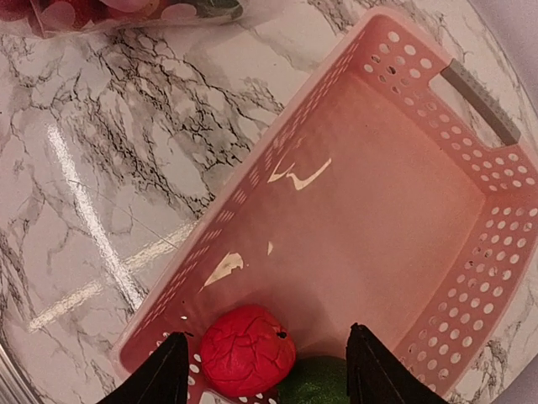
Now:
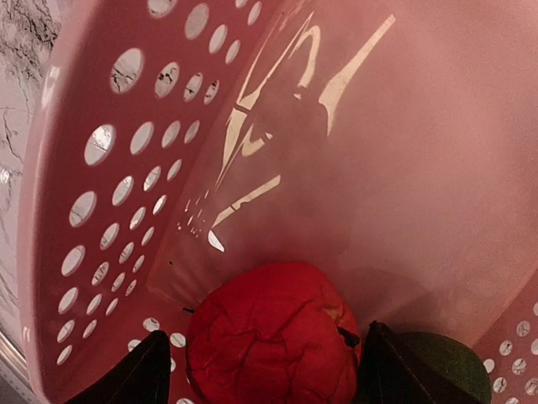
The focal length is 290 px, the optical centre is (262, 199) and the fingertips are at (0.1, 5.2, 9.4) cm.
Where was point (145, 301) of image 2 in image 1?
[162, 324]
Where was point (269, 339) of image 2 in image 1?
[242, 335]
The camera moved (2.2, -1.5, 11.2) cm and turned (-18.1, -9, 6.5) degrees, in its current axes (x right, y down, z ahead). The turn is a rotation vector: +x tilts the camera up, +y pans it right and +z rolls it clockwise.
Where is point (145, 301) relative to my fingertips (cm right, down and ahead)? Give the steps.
In image 1: (162, 324)
Lens distortion: large, but it mostly cancels out here
With the camera's turn undone = (162, 324) rotated by (18.1, 9, -6.5) degrees = (225, 230)
Parallax in x = 225 - 145 = 80 px
Pixels from centre = 225 - 262 = -37 px
Depth = (focal length * move right - pixels from centre * move ahead) / parallax = (290 * 2.2 - (-37) * 11.2) / 80 = (638 - (-414.4)) / 80 = 1052.4 / 80 = 13.2 cm
Right of the camera: about -5.9 cm
Down from the camera: about 5.1 cm
From the fingertips = (right, down, depth) - fingertips = (-5.9, 5.1, 13.2) - (0.1, 5.2, 9.4) = (-6.0, -0.1, 3.8) cm
Between the fingers? no
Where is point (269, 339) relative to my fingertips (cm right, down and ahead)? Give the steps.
In image 1: (242, 335)
Lens distortion: large, but it mostly cancels out here
With the camera's turn undone = (242, 335) rotated by (18.1, 9, -6.5) degrees = (297, 234)
Parallax in y = 234 - 339 = -105 px
Pixels from centre = 234 - 199 = 35 px
Depth = (focal length * move down - pixels from centre * move ahead) / parallax = (290 * (-1.5) - 35 * 11.2) / (-105) = (-435 - 392) / (-105) = -827 / (-105) = 7.9 cm
Right of the camera: about 0.2 cm
Down from the camera: about 4.1 cm
From the fingertips = (right, down, depth) - fingertips = (0.2, 4.1, 7.9) - (0.1, 5.2, 9.4) = (0.1, -1.1, -1.5) cm
Between the fingers? maybe
